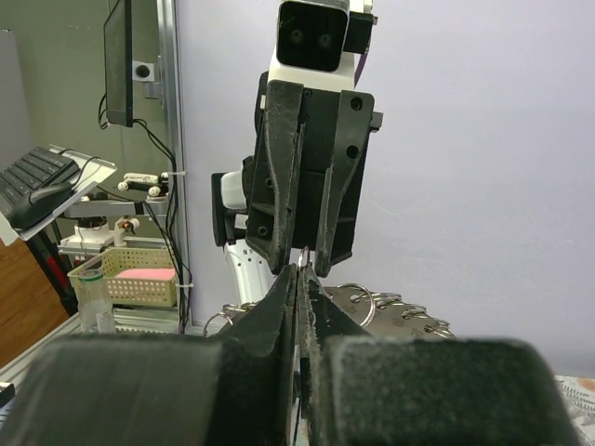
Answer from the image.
Q1. Between the surface at (409, 51) and the surface at (178, 275), how far is it (cm)? Just the number.
A1. 67.4

Q2. Which of the surface at (192, 329) and the surface at (409, 51) is the camera farther from?
A2. surface at (192, 329)

Q3. For my depth test, please say which of the surface at (47, 293) and the surface at (469, 89) is the farther object.
A3. surface at (47, 293)

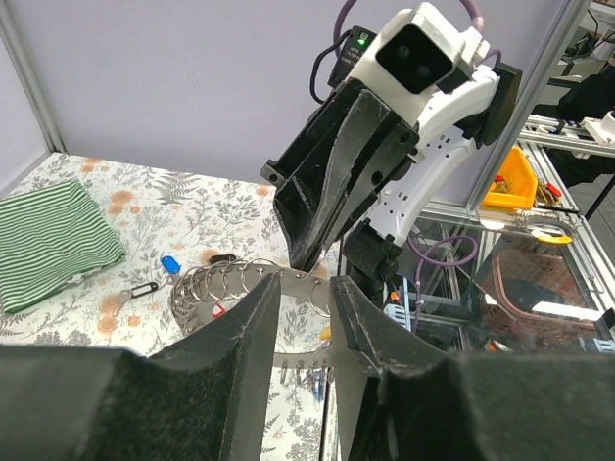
Q4. Between the surface at (120, 124) and the surface at (246, 153), how far is it (cm)? Just the number.
A4. 30.0

Q5. Which of the surface at (598, 221) and the surface at (120, 124) is the camera farther from?
A5. surface at (598, 221)

Q6. For my depth test, please say which of the surface at (196, 12) and the surface at (438, 103) is the farther object.
A6. surface at (196, 12)

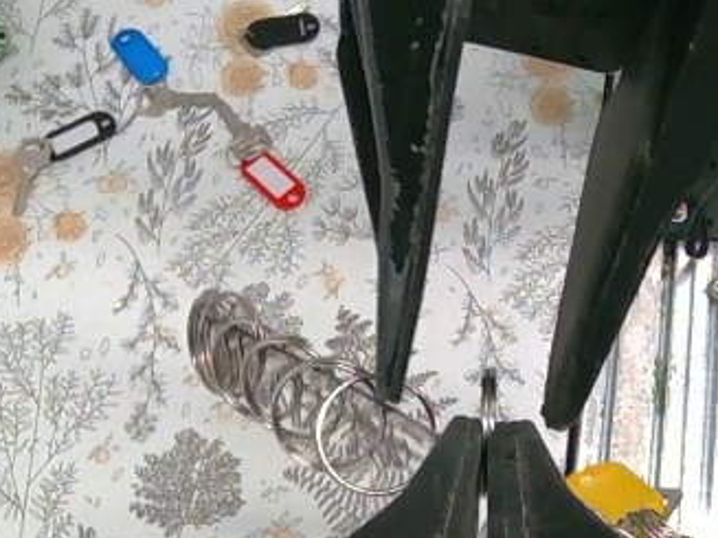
Q7. Between the surface at (618, 394) and the surface at (178, 306), how far is it (cm)? Just the number.
A7. 26.3

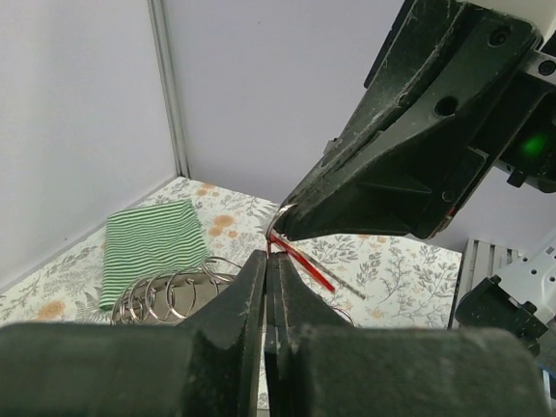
Q8. Between the surface at (315, 20) and the surface at (238, 312), how far is it (cm)? Just the number.
A8. 71.8

